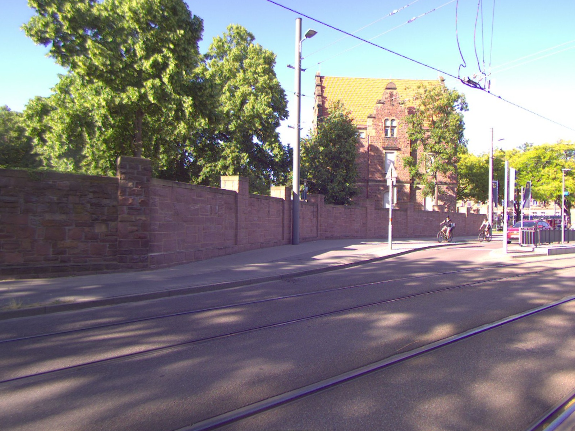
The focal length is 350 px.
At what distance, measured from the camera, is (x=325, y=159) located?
85.4 ft

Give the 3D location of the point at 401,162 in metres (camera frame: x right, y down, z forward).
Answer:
(13.17, -5.81, 40.25)

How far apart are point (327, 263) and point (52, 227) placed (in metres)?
7.18

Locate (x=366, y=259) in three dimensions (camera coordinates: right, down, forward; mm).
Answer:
(2909, 1534, 12868)

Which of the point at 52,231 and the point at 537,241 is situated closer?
the point at 52,231

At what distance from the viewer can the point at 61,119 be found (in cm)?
1491

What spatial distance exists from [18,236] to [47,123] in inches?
421

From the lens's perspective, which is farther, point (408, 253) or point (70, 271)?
point (408, 253)

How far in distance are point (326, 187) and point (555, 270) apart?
15.7 metres

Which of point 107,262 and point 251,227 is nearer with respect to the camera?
point 107,262

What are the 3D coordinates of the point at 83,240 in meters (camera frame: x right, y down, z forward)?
(-4.83, 0.56, 8.57)

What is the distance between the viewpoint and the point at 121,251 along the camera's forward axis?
29.1 ft

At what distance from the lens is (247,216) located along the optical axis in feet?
45.5

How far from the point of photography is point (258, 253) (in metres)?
12.4

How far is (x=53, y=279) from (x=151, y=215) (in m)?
2.58

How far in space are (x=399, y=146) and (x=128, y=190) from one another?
1545 inches

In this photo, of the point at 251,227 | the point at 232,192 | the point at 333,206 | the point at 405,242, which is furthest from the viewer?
the point at 333,206

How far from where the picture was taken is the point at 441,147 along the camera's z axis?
118ft

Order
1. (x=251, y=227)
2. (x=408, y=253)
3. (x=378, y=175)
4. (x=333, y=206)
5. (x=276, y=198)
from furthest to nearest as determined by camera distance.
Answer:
(x=378, y=175)
(x=333, y=206)
(x=276, y=198)
(x=408, y=253)
(x=251, y=227)

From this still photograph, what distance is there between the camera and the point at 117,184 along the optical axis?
8864mm

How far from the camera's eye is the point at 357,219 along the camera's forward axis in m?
23.7

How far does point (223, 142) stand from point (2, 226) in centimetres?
2503

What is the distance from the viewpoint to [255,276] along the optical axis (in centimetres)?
860
